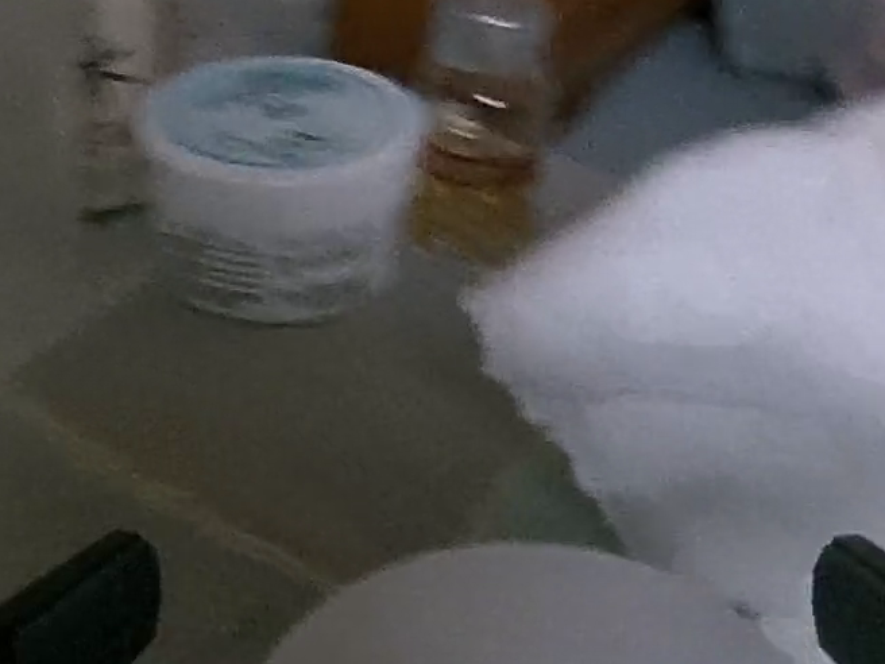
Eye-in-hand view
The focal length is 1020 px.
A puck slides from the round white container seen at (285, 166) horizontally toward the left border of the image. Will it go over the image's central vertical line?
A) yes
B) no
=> B
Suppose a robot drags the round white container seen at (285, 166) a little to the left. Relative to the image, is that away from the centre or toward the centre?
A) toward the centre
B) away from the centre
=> B
